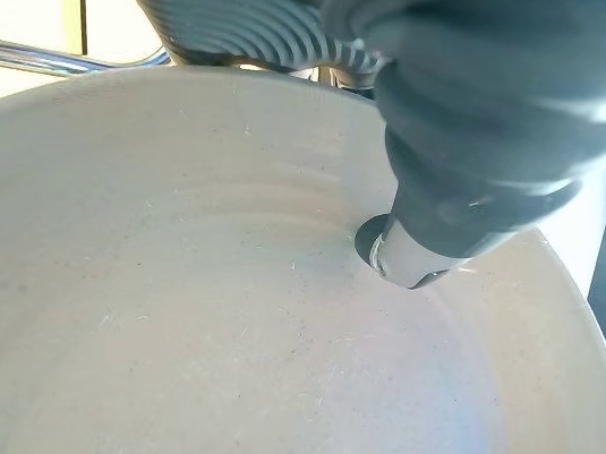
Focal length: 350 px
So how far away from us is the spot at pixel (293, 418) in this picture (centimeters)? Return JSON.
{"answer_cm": 11.9}
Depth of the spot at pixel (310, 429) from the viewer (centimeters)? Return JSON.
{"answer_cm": 12.0}
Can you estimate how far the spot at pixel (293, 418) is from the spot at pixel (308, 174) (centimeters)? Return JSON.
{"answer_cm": 8.5}
